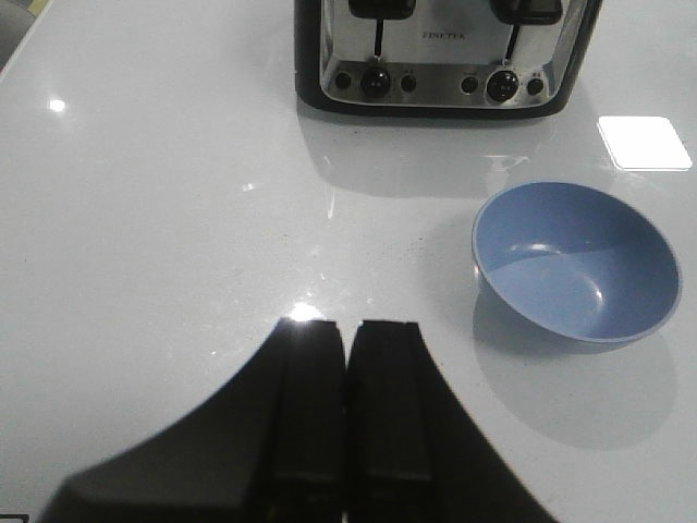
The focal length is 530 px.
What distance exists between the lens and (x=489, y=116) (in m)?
0.51

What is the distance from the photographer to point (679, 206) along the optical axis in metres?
0.47

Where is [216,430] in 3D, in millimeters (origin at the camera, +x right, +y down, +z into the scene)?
(-18, 27, 74)

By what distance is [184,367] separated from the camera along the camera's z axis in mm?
361

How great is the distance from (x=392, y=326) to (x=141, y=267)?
0.34 m

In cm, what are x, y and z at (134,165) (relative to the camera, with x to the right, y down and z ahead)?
(-19.4, -6.5, 48.4)

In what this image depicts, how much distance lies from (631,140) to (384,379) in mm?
519

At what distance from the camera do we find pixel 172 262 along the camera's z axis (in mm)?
416

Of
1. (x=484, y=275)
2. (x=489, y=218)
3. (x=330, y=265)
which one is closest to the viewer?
(x=484, y=275)

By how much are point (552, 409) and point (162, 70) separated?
496mm

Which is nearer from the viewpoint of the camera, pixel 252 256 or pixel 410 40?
pixel 252 256

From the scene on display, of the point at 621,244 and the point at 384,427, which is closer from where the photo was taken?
the point at 384,427

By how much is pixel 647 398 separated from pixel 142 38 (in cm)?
60.4

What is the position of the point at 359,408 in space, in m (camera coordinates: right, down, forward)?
(0.002, 0.028, 0.086)

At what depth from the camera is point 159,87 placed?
0.56 meters

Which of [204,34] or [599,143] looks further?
[204,34]

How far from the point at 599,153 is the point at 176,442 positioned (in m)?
0.52

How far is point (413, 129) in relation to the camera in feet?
1.72

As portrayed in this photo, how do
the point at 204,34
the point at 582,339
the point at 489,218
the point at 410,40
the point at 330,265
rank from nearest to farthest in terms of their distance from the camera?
1. the point at 582,339
2. the point at 489,218
3. the point at 330,265
4. the point at 410,40
5. the point at 204,34

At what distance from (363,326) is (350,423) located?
3.1 centimetres

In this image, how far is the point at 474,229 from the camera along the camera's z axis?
14.62 inches

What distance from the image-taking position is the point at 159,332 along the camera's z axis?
1.238 feet

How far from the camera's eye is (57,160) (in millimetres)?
485
